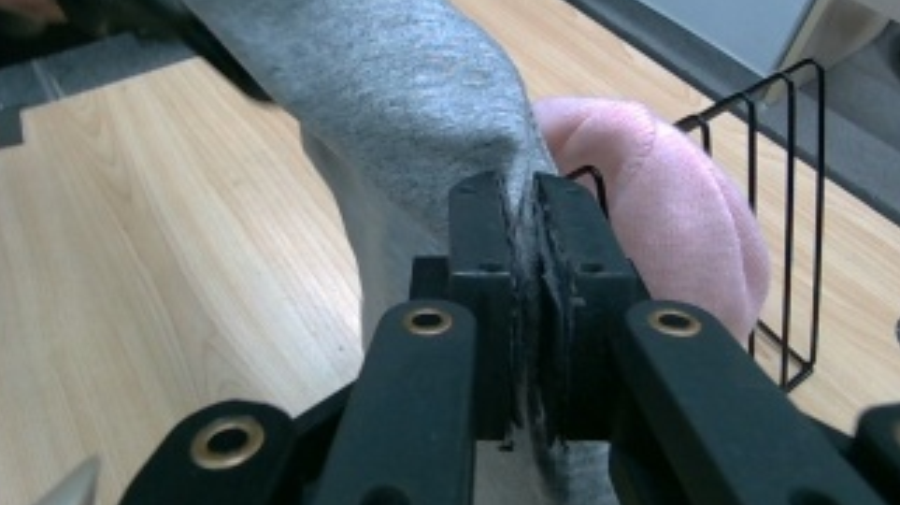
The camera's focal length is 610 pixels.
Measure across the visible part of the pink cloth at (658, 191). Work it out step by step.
Actual size ≈ 11.4 cm
Edge pixels: (592, 99), (754, 322)
Size in the image = √((754 − 592)² + (322 − 99)²) = 276 px
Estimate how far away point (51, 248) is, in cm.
40.0
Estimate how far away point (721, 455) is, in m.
0.052
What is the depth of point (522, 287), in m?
0.094
